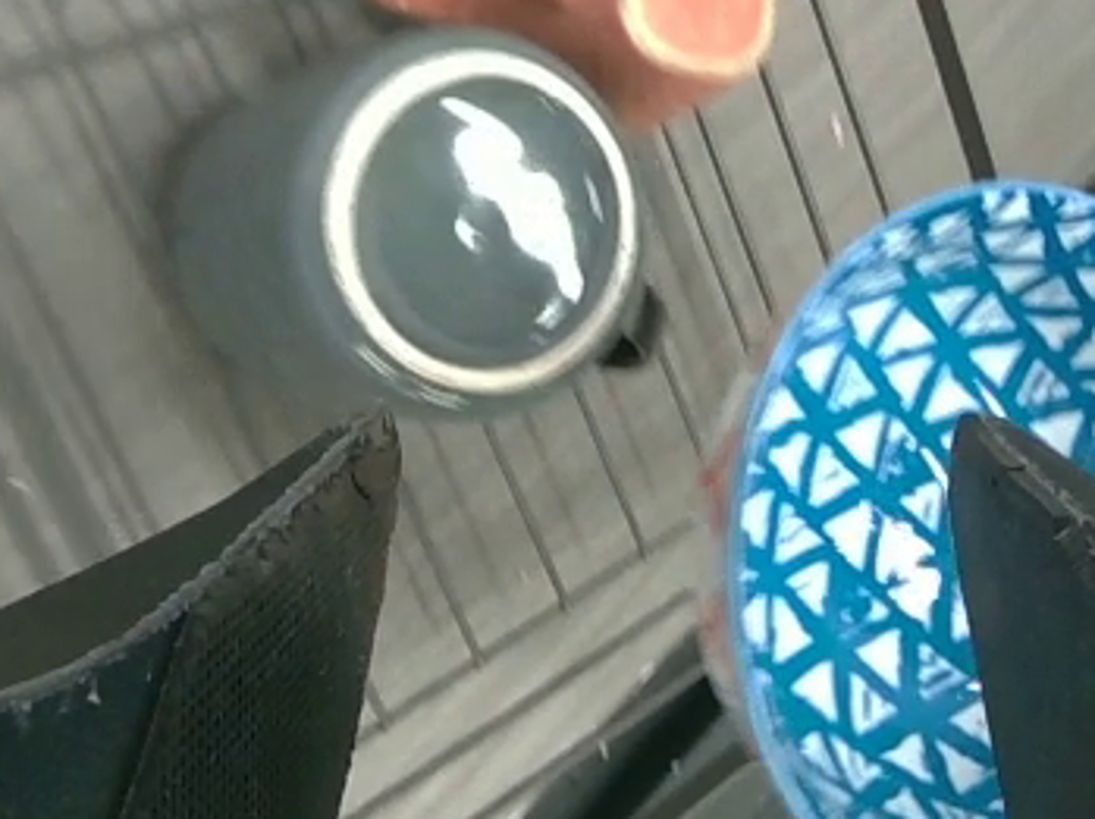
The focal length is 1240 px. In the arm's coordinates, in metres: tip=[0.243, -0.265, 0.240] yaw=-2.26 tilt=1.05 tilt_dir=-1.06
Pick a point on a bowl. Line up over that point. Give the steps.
Bowl: pixel (1027, 305)
Spot straight below the gripper: (247, 378)
Error right in the image ≈ 0.089 m
Error up in the image ≈ 0.016 m
Image right, in the arm's axes = (cos(yaw), sin(yaw)) = (cos(-2.26), sin(-2.26)) = (-0.636, -0.772)
Image up, in the arm's axes = (-sin(yaw), cos(yaw)) = (0.772, -0.636)
Move = error right × image right + error up × image up = 0.089 × (-0.636, -0.772) + 0.016 × (0.772, -0.636) = (-0.044, -0.079) m
New position = tip + move = (0.243, -0.265) + (-0.044, -0.079) = (0.199, -0.344) m
Distance to move = √((-0.044)² + (-0.079)²) = 0.090 m
Lined up before the move (within 0.02 m)? 0.090 ≥ 0.02, so no
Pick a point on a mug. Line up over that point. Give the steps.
Mug: pixel (406, 230)
Spot straight below the gripper: (247, 378)
Error right in the image ≈ 0.005 m
Error up in the image ≈ 0.032 m
Image right, in the arm's axes = (cos(yaw), sin(yaw)) = (cos(-2.26), sin(-2.26)) = (-0.636, -0.772)
Image up, in the arm's axes = (-sin(yaw), cos(yaw)) = (0.772, -0.636)
Move = error right × image right + error up × image up = 0.005 × (-0.636, -0.772) + 0.032 × (0.772, -0.636) = (0.022, -0.024) m
New position = tip + move = (0.243, -0.265) + (0.022, -0.024) = (0.265, -0.289) m
Distance to move = √(0.022² + (-0.024)²) = 0.033 m
Lined up before the move (within 0.02 m)? 0.033 ≥ 0.02, so no
